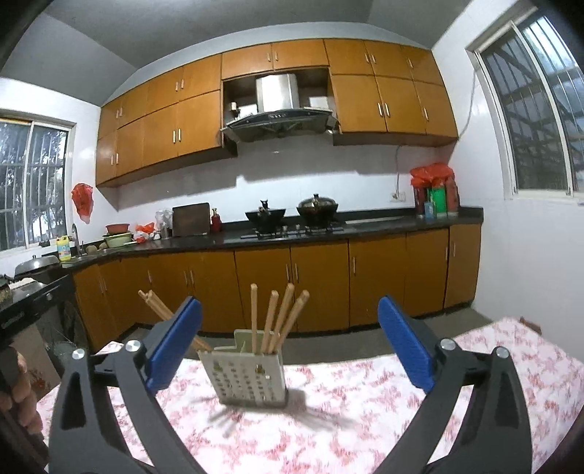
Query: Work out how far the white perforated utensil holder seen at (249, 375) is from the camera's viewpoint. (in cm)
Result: It's about 30.5 centimeters away.
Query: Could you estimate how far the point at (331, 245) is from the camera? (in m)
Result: Approximately 1.440 meters.
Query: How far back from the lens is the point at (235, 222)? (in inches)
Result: Depth: 80.0 inches.
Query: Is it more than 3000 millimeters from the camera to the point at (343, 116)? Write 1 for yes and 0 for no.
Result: 0
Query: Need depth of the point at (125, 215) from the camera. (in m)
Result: That's 2.132 meters.
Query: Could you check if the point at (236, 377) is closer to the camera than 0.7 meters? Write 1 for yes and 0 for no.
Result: 1
